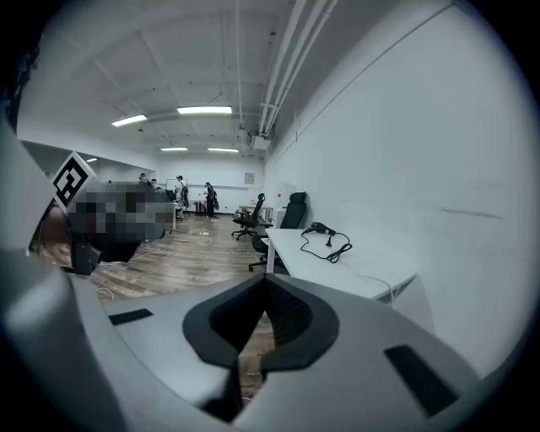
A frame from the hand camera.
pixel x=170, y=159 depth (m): 4.87
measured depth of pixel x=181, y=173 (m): 5.02
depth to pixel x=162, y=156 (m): 4.78
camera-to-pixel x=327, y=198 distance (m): 1.21
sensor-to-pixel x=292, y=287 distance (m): 0.08
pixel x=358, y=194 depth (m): 0.83
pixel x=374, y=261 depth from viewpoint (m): 0.53
